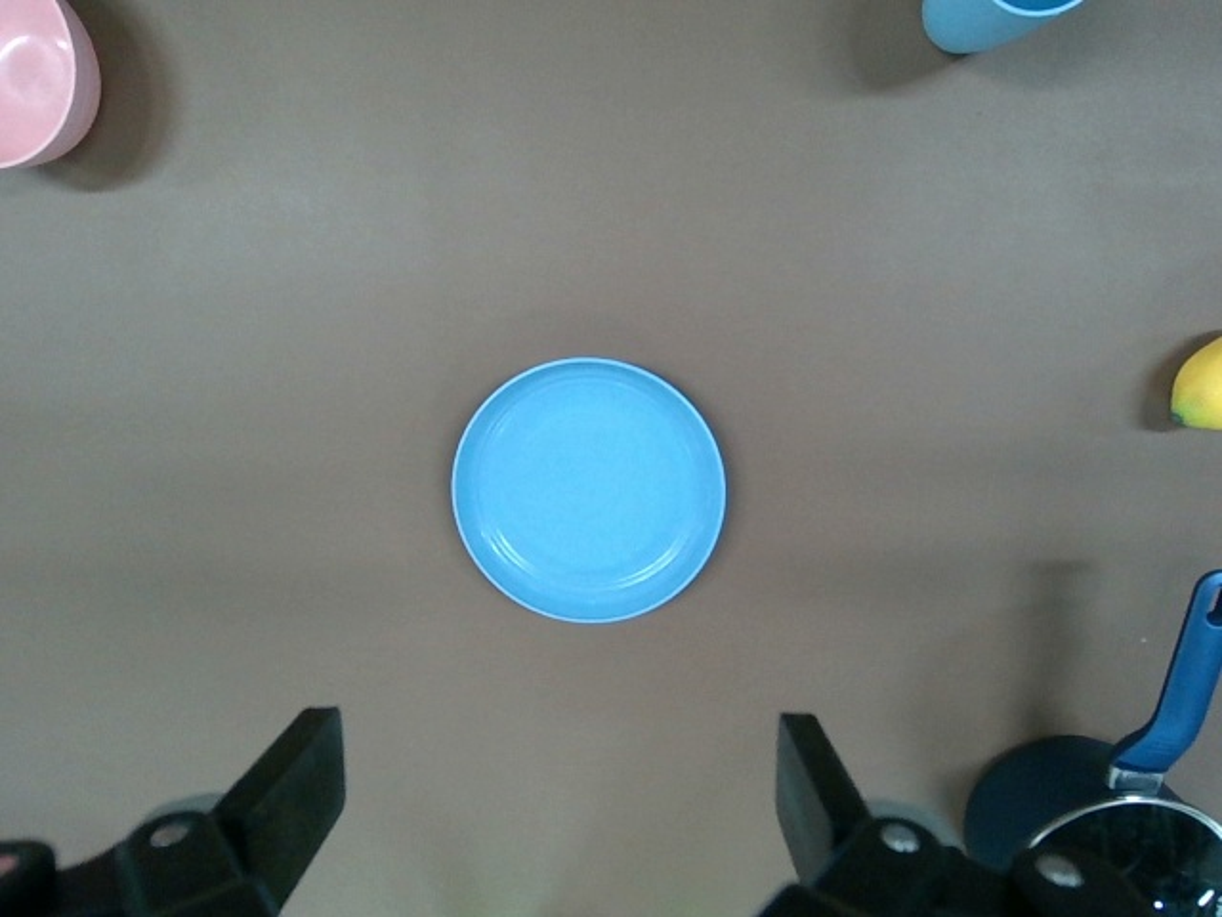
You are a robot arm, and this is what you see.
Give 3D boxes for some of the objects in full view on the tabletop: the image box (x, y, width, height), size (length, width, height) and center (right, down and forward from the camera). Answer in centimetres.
blue plate: [453, 357, 273, 266], [19.6, 19.4, 1.6], [-1.6, 2.5, 55.4] cm

